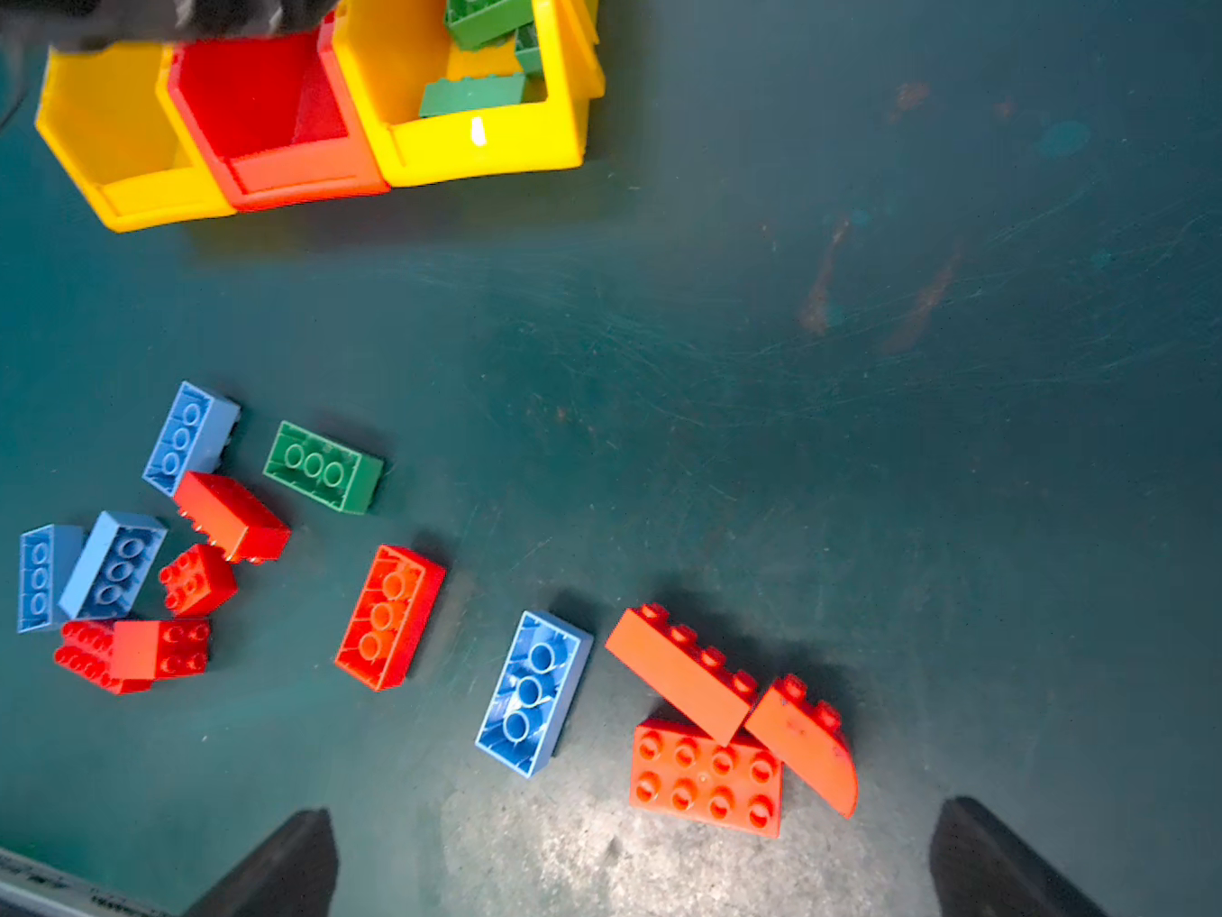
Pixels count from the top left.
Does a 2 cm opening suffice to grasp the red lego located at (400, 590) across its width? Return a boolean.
False
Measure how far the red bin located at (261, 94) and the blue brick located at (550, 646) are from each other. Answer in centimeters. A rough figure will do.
38 cm
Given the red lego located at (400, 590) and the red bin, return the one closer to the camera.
The red lego
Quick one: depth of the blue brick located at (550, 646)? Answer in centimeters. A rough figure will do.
29 cm
